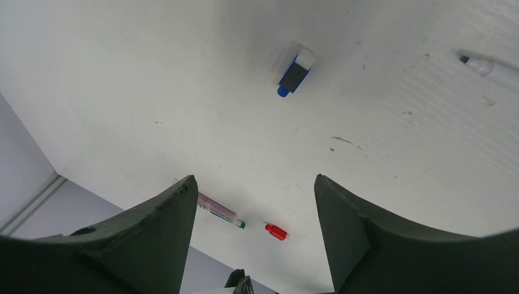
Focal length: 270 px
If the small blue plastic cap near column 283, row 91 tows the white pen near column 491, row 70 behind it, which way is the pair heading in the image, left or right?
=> Left
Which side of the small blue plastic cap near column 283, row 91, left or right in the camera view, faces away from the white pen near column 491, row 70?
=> Left
